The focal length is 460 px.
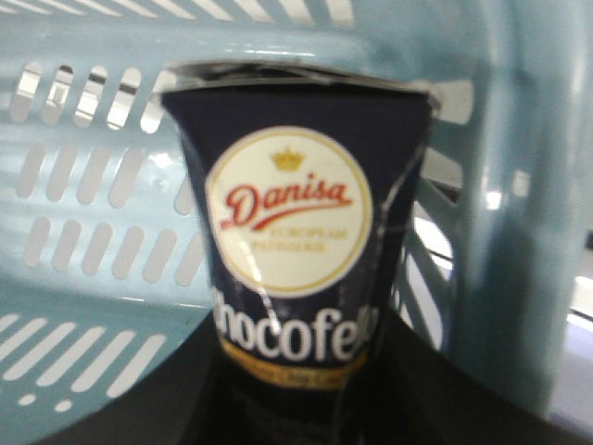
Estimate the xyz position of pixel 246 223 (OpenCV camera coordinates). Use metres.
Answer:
(-0.008, 0.002, 0.069)

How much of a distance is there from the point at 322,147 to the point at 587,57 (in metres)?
0.048

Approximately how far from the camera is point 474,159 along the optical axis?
8.9 cm

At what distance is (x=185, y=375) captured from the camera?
0.077 m

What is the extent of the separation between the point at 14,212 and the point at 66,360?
81mm

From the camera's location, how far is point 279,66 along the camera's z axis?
8.1 cm

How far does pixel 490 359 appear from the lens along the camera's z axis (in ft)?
0.289

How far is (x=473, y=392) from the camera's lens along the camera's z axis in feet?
0.236

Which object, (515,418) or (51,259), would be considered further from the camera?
(51,259)

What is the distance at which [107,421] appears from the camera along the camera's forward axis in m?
0.063

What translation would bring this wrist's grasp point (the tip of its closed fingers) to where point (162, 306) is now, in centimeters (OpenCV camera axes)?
(-6.9, 2.0, 11.6)

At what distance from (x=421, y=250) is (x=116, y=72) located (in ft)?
0.554

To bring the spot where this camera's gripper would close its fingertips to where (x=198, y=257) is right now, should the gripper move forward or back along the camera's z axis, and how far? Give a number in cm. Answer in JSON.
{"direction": "forward", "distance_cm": 11.1}

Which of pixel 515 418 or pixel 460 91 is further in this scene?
pixel 460 91

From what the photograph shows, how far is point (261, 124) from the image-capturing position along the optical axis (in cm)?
6.8

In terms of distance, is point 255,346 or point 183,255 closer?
point 255,346

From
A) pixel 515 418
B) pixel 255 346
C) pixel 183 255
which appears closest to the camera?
pixel 515 418

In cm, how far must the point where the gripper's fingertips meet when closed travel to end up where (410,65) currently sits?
9.4

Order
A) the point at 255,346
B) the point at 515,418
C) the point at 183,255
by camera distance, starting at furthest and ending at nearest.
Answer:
the point at 183,255 → the point at 255,346 → the point at 515,418

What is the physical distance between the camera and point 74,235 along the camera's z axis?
0.766 ft

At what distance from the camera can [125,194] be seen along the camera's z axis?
22.7 centimetres

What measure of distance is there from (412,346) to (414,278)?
0.065m

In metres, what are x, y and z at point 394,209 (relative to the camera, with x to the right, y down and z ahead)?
(0.015, 0.000, 0.070)

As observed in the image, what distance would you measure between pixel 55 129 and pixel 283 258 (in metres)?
0.198

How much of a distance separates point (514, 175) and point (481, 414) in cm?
4.0

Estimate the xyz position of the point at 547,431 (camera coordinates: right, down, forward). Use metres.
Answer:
(0.033, 0.029, 0.061)

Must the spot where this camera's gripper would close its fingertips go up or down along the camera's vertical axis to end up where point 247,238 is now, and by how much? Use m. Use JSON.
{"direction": "up", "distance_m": 0.025}
